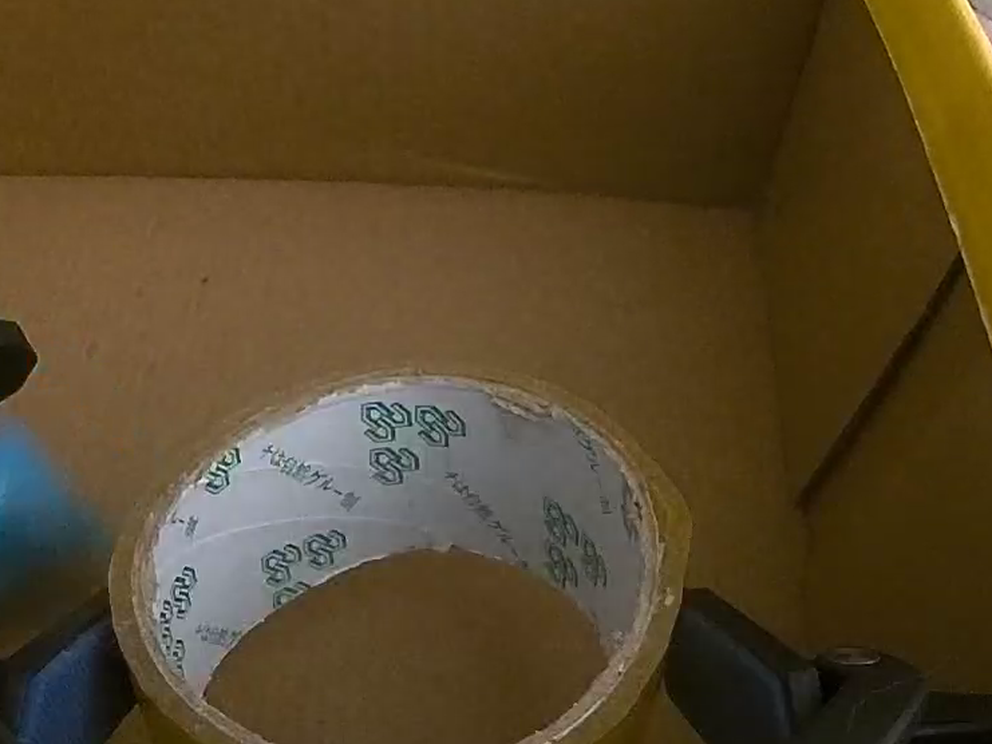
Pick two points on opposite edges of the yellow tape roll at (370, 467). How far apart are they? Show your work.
Physical span ~ 6.5 cm
Opposite edges: (117, 625), (670, 625)
Apparent span = 670 - 117 = 553 px
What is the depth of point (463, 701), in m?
0.205
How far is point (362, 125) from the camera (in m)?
0.264
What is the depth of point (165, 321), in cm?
26.0
